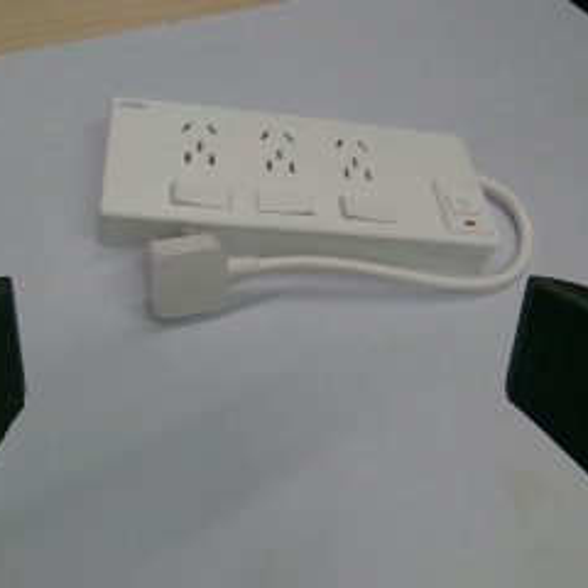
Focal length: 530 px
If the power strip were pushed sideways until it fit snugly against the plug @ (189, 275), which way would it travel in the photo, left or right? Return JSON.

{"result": "left"}

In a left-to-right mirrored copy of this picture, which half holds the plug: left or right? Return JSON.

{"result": "right"}

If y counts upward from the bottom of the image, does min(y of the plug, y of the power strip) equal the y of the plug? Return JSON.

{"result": "yes"}

